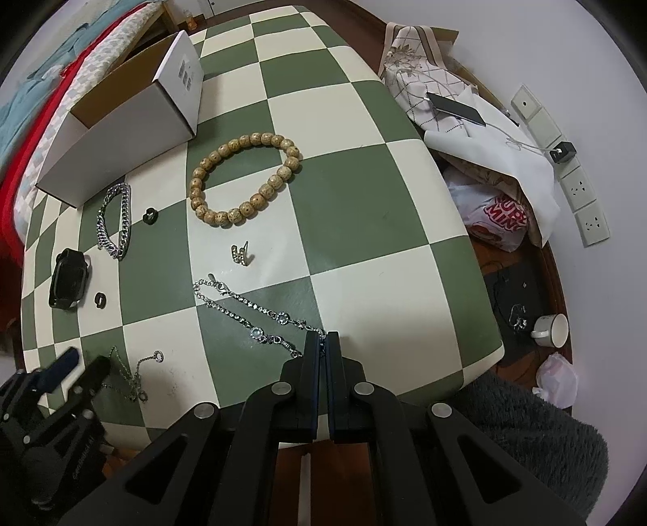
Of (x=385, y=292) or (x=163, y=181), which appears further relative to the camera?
(x=163, y=181)

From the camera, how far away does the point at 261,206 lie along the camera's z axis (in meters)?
0.151

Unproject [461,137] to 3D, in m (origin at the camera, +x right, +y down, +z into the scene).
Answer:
(0.294, -0.289, 0.405)

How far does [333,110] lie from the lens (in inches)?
6.59

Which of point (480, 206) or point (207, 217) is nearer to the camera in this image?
point (207, 217)

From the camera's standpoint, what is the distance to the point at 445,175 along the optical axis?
553 mm

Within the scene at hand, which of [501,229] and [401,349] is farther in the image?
[501,229]

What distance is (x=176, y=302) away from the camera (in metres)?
0.146

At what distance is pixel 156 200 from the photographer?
162mm

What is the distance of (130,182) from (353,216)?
20.3 cm

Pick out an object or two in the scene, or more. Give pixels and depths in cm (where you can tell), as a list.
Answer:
- small metal charm (242, 254): 14.9 cm
- checkered table (364, 194): 15.2 cm
- crystal link bracelet (259, 320)

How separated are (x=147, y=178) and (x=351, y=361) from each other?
0.705 feet

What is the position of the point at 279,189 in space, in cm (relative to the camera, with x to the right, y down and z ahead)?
(-2.8, -5.6, 15.6)

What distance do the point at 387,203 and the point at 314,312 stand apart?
8.1 cm

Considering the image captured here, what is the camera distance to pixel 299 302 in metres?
0.142

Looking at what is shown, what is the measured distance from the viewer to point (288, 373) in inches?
3.64

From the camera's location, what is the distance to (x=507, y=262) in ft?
1.833

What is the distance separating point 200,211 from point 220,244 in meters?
0.027
